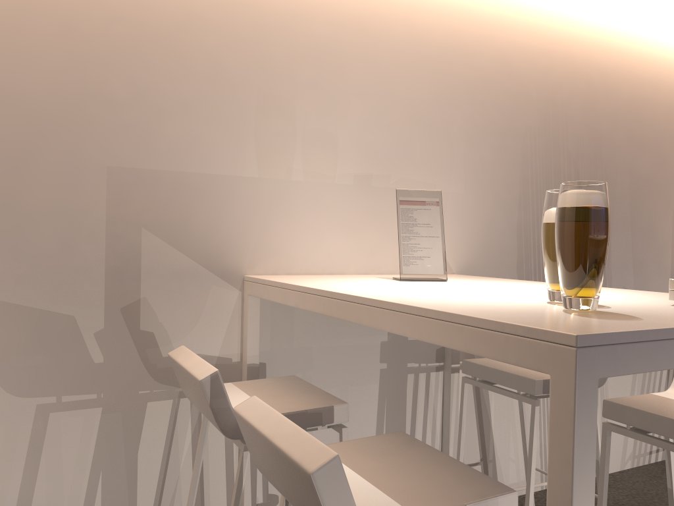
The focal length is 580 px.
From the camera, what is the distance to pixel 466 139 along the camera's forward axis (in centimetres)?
266

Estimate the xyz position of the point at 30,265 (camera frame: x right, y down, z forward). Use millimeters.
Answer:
(-971, 39, 1850)

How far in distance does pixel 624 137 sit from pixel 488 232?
109cm

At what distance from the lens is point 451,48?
8.55ft

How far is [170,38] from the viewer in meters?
2.04

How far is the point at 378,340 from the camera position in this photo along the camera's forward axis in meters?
2.46

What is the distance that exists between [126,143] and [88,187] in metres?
0.19

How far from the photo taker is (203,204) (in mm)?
2102

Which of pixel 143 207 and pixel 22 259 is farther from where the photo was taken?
pixel 143 207

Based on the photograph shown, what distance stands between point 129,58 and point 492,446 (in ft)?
7.47

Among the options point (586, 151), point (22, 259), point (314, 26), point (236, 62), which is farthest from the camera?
point (586, 151)

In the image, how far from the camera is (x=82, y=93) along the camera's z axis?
1909 millimetres

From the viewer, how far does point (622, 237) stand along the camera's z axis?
3.18 meters

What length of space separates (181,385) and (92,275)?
48cm

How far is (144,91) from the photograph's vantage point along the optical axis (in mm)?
1999

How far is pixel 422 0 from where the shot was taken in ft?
8.30

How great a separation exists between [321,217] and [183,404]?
87 cm

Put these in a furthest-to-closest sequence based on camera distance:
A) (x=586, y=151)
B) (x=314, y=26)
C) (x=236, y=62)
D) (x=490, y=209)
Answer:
1. (x=586, y=151)
2. (x=490, y=209)
3. (x=314, y=26)
4. (x=236, y=62)

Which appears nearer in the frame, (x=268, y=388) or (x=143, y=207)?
(x=268, y=388)

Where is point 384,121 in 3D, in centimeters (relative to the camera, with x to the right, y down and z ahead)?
(20, -55, 245)

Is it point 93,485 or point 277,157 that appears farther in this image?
point 277,157

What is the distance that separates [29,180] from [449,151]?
1679mm

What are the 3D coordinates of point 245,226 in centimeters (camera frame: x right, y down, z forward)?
(-34, -10, 218)
